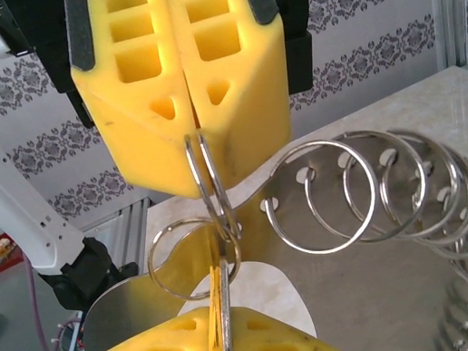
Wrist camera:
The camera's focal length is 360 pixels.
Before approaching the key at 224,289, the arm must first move 0 mm to the right and 16 mm up.
